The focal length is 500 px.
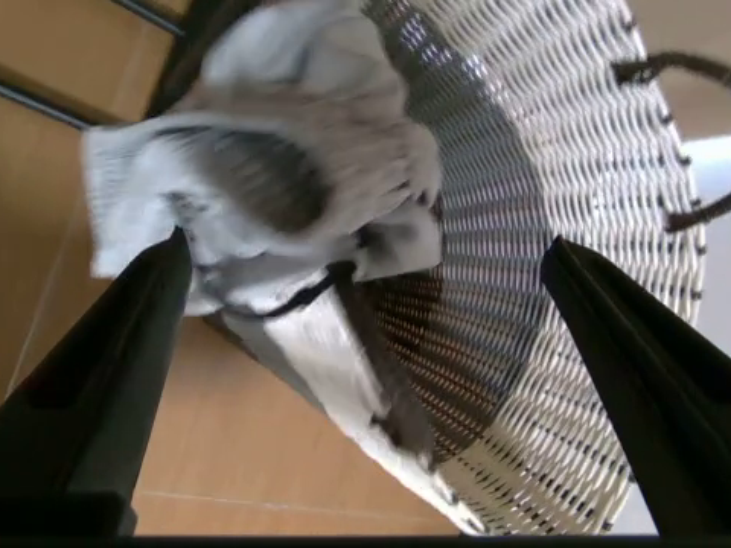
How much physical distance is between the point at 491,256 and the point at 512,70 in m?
0.22

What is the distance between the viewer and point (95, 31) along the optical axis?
53.5 cm

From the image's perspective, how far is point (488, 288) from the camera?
0.62m

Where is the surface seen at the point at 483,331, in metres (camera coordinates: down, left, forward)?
(0.070, -0.145, 0.619)

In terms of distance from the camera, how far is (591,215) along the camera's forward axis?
50.4 cm

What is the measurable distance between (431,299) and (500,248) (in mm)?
134

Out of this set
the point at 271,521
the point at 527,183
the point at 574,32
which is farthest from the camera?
the point at 271,521

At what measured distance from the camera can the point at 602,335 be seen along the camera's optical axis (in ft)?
0.48

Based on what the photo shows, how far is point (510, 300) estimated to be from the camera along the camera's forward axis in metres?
0.59

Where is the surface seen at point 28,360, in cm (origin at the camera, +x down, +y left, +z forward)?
(10.1, 39.4, 55.0)

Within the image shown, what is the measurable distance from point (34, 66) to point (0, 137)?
3.39 inches

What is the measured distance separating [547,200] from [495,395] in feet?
0.73

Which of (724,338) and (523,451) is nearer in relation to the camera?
(523,451)

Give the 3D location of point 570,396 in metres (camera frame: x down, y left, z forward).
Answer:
(0.124, -0.206, 0.509)

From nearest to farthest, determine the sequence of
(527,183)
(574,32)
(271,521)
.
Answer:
(574,32) < (527,183) < (271,521)

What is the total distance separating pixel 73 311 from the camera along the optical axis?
0.57 m

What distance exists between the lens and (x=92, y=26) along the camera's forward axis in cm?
53.3

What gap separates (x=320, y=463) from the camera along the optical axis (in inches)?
31.43

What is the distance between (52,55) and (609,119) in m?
0.57

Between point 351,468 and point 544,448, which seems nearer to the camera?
point 544,448

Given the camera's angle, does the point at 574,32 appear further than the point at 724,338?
No

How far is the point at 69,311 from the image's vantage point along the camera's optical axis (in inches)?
22.28

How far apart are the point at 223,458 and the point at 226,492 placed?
5.4 cm
